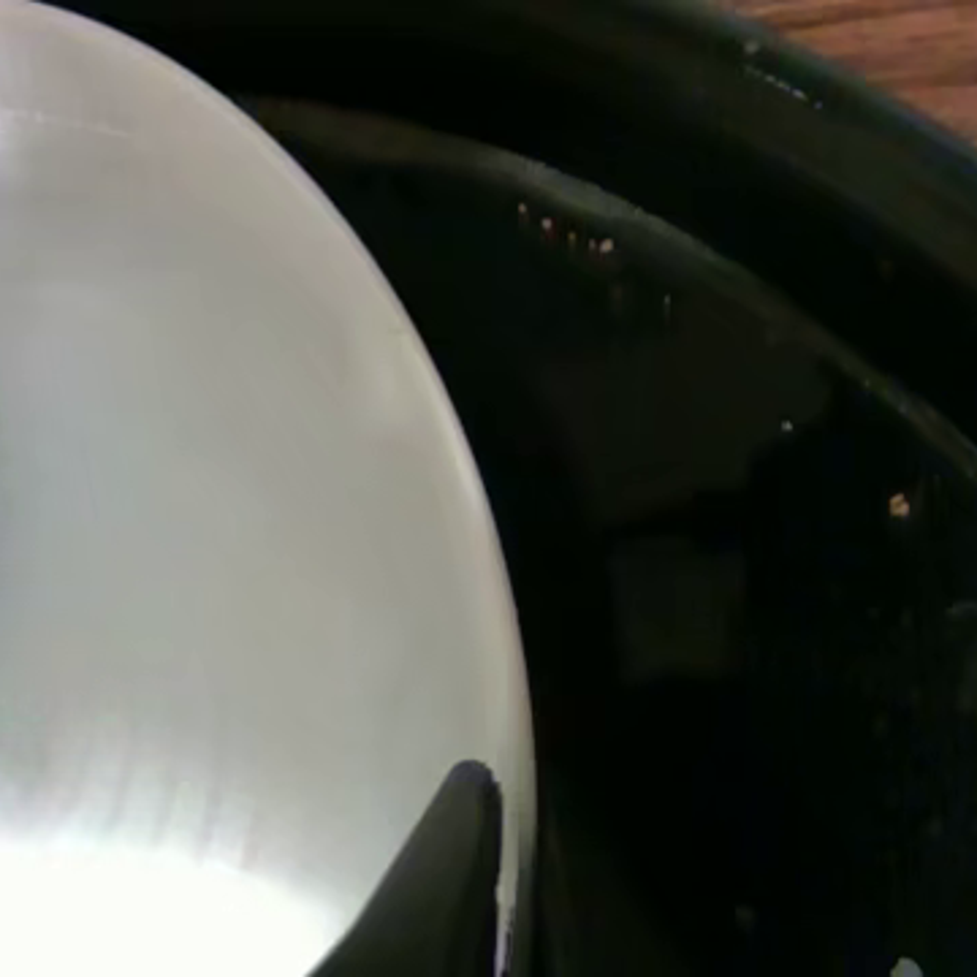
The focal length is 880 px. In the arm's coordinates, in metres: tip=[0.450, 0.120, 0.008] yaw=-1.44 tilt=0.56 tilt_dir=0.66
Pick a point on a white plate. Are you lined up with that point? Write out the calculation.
White plate: pixel (39, 348)
Going straight down, the gripper lands at: (535, 784)
Offset right in the picture ≈ -0.075 m
Offset up in the picture ≈ 0.057 m
Picture right, in the arm's axes = (cos(yaw), sin(yaw)) = (cos(-1.44), sin(-1.44)) = (0.130, -0.991)
Picture up, in the arm's axes = (-sin(yaw), cos(yaw)) = (0.991, 0.130)
Move = offset right · picture right + offset up · picture up = -0.075 · (0.130, -0.991) + 0.057 · (0.991, 0.130) = (0.047, 0.082) m
New position = tip + move = (0.450, 0.120) + (0.047, 0.082) = (0.497, 0.202) m
Distance to move = √(0.047² + 0.082²) = 0.095 m
Lined up (within 0.02 m)? 0.095 ≥ 0.02, so no
